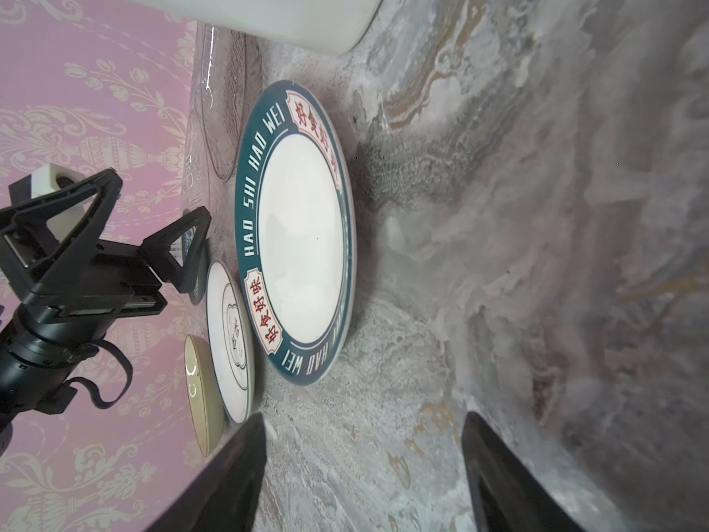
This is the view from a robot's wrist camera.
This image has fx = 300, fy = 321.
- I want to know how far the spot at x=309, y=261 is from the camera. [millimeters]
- Estimated at 194 mm.
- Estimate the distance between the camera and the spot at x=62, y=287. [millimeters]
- It's 198 mm away.
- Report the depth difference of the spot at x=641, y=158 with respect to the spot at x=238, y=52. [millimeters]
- Approximately -210 mm.
